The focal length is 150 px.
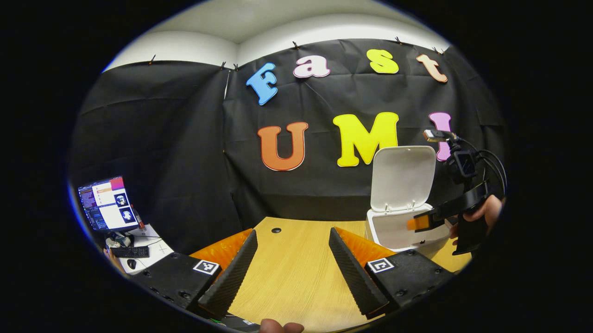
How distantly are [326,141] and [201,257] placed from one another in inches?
28.52

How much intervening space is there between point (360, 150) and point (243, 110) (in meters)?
0.708

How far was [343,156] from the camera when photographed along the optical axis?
0.703 metres

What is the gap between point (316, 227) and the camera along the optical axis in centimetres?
71.2

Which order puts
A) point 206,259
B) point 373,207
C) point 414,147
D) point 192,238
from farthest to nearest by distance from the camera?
point 192,238
point 373,207
point 414,147
point 206,259

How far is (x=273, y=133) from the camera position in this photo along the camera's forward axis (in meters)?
0.778

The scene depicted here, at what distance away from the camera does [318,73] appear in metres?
0.665

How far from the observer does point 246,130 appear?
810mm

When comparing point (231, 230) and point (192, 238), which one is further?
point (231, 230)

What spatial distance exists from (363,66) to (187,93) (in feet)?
3.432

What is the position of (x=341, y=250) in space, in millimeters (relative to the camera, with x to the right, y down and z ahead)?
(37, 75, 99)

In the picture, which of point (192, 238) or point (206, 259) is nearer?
point (206, 259)

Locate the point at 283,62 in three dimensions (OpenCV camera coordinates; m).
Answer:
(-0.072, -0.760, 0.692)

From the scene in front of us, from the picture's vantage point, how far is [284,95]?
730mm

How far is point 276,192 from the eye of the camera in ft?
2.716

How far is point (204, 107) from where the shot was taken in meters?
0.706

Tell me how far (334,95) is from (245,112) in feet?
1.721

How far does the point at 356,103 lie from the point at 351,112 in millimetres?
64

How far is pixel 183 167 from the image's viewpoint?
2.046 feet

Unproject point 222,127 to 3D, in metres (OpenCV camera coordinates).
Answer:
(-0.461, -0.299, 0.826)

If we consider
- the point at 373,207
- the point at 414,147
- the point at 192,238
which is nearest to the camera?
the point at 414,147

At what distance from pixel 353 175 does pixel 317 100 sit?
48.3 cm

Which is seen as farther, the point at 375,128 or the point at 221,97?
the point at 221,97
